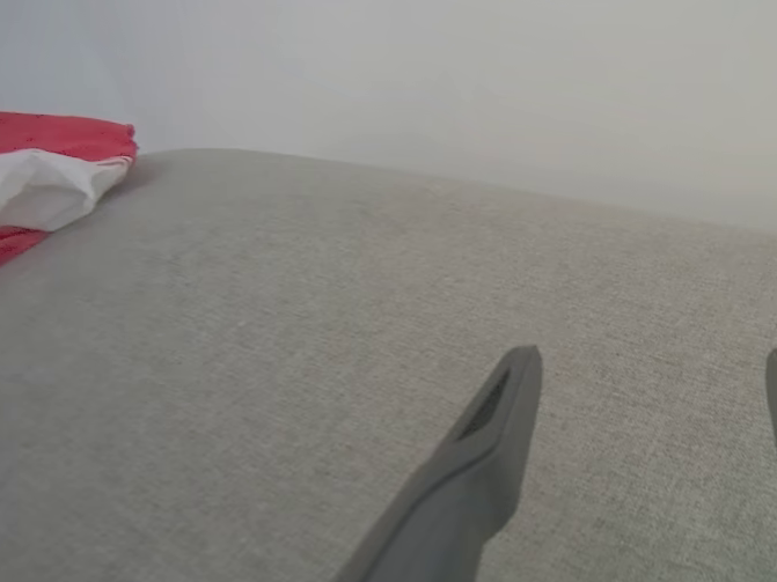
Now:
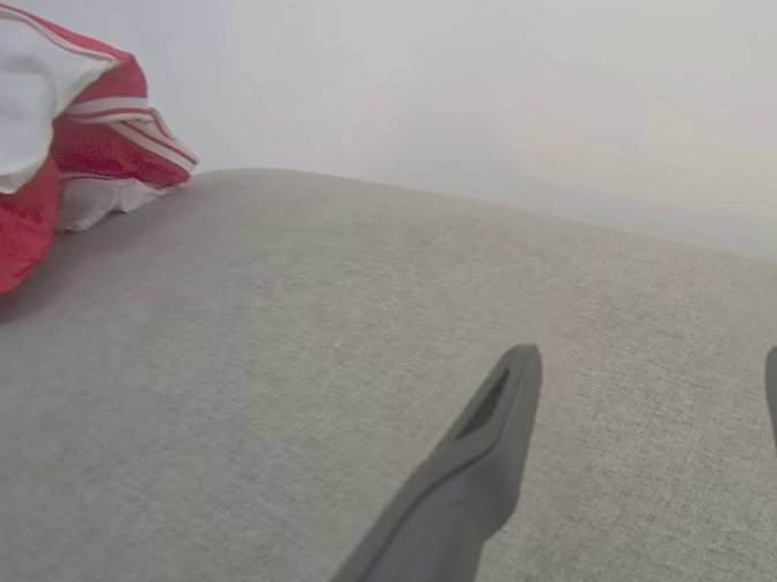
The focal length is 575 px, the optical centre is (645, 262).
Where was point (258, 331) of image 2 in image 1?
[155, 310]
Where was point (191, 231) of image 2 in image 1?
[109, 208]
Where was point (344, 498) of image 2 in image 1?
[216, 503]
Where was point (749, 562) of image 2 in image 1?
[723, 579]
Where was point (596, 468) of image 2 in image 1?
[534, 461]
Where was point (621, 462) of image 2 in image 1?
[565, 454]
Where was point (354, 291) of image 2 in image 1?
[274, 264]
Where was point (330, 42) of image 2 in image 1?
[282, 14]
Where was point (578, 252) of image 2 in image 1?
[536, 221]
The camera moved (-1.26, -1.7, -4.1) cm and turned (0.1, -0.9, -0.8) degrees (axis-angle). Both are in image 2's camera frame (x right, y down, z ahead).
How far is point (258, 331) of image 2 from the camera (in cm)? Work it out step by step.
In image 1: (155, 310)
Lens distortion: too large to triangulate
Estimated depth ≈ 28.5 cm
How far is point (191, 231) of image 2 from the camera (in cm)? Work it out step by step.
In image 1: (109, 208)
Lens distortion: too large to triangulate
Estimated depth ≈ 40.1 cm
